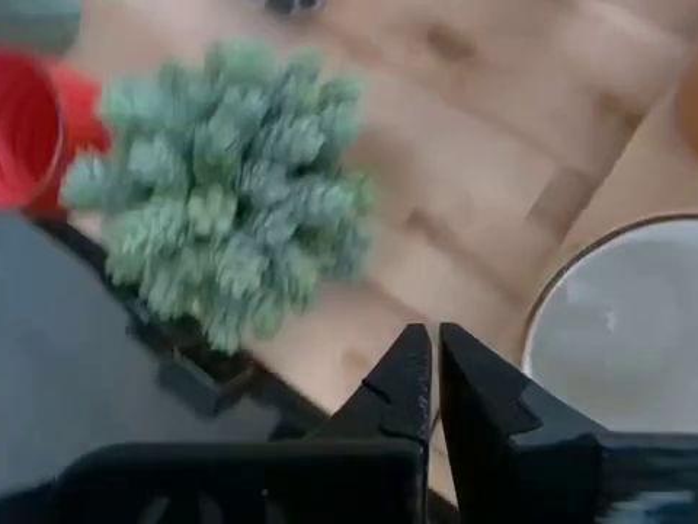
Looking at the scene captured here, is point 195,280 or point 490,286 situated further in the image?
point 490,286

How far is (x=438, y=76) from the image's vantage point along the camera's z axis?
0.984 feet

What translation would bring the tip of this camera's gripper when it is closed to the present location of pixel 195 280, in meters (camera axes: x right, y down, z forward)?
(-0.087, -0.011, 0.107)

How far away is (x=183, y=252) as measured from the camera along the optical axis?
0.687 ft

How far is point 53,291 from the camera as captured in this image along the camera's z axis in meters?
1.129

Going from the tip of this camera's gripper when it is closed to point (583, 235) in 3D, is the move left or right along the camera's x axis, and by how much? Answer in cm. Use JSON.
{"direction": "right", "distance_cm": 10.2}

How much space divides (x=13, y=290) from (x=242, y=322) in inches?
46.92

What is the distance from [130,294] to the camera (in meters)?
0.371

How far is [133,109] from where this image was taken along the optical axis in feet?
0.679

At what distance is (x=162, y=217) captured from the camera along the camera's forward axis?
20.1 cm

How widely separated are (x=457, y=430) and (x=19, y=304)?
1342 mm

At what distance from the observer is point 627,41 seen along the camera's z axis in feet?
0.869

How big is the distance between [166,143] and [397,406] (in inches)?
6.79

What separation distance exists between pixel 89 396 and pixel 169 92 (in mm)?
1090

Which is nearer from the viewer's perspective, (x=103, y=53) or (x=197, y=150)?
(x=197, y=150)

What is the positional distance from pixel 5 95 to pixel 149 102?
0.146 m

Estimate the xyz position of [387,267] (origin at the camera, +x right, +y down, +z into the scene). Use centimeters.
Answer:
(2.6, 0.3, 31.4)

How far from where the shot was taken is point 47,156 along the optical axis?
0.316m

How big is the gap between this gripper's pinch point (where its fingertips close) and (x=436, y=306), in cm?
20.1

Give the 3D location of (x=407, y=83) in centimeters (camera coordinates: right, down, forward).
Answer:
(3.9, -11.6, 30.6)

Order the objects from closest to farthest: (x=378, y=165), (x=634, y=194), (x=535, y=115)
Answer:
1. (x=634, y=194)
2. (x=535, y=115)
3. (x=378, y=165)

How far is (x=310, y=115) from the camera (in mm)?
214

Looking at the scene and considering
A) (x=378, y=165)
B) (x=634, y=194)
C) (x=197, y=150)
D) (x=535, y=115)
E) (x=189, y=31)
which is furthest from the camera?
(x=189, y=31)

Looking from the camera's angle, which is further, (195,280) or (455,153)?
(455,153)

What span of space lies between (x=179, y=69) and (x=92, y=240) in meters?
0.212

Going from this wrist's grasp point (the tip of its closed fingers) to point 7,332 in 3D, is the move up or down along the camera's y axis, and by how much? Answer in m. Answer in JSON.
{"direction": "down", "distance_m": 0.148}

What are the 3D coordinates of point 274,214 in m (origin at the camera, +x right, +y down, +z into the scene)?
(-0.032, -0.020, 0.208)
